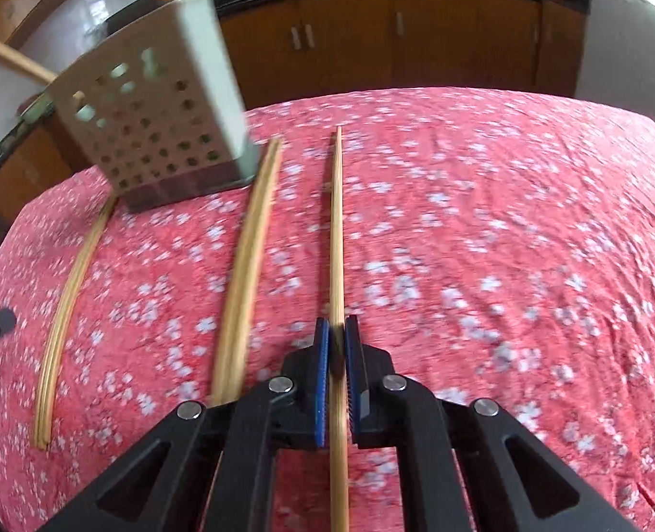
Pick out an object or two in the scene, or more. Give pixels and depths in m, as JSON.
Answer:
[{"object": "red floral worktop", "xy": [506, 238], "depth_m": 0.145}, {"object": "perforated metal holder", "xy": [160, 132], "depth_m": 0.164}]

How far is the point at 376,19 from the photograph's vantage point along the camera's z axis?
89.2 centimetres

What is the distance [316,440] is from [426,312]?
8.3 cm

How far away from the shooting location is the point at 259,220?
0.178 meters

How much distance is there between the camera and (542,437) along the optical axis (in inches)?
3.28

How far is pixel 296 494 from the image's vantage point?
0.093m

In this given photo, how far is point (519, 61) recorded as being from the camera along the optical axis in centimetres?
97.9

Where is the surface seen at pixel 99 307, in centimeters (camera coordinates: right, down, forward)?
(-16.3, 3.1, 16.5)

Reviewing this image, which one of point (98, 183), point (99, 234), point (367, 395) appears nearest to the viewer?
point (367, 395)

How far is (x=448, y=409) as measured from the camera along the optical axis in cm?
7.2

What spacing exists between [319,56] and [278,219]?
119.5 cm

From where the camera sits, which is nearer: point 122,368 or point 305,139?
point 122,368

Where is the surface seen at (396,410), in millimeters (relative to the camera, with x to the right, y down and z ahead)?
(18, 39, 72)

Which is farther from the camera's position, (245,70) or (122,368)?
(245,70)

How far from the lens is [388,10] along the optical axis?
85.4cm

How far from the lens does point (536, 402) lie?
0.094 metres

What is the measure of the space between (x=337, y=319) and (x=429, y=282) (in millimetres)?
48

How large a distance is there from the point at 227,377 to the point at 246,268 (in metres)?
0.060
